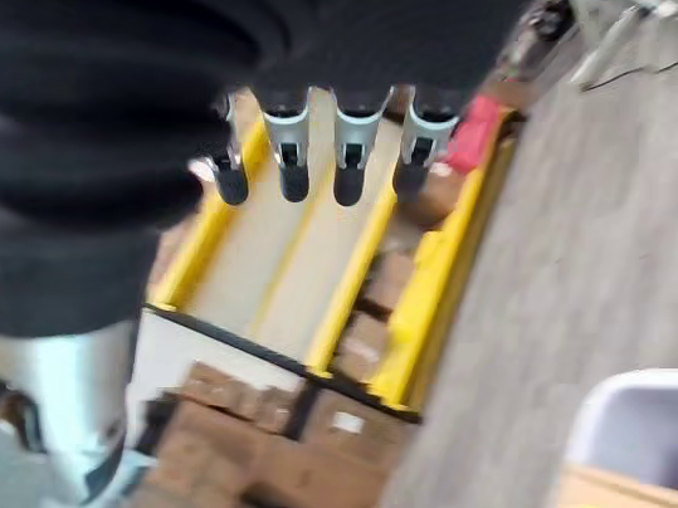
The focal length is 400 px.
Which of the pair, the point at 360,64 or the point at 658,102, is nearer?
the point at 360,64

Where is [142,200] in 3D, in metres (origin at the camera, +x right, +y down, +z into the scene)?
(-0.036, -0.010, 0.070)

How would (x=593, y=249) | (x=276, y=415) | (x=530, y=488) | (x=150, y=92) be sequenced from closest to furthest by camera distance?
(x=150, y=92) → (x=530, y=488) → (x=593, y=249) → (x=276, y=415)

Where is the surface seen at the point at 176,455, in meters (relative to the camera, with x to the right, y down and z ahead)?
(-0.671, 0.840, 1.534)

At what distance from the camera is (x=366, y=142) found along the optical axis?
6.26 inches

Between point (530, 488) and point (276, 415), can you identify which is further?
point (276, 415)

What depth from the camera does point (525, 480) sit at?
111.1 cm

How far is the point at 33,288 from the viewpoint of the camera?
90 millimetres

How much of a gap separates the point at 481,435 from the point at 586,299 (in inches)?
22.05

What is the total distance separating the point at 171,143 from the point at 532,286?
68.12 inches

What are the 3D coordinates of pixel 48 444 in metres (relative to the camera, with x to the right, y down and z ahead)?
(-0.107, 0.070, 0.131)

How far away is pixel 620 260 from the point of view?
4.167 ft

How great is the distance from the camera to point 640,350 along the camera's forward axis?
1.03 meters

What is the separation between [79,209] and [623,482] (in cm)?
40.9

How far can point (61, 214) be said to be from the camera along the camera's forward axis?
6.9 centimetres

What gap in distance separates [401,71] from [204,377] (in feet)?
5.93

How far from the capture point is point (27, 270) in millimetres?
85

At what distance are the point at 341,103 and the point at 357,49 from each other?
1.19 inches

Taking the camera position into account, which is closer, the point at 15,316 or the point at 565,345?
the point at 15,316

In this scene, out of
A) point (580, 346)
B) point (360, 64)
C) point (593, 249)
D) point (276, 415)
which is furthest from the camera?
point (276, 415)

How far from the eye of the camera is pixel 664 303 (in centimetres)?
105.3

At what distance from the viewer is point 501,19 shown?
78mm

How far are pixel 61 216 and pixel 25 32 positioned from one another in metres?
0.03
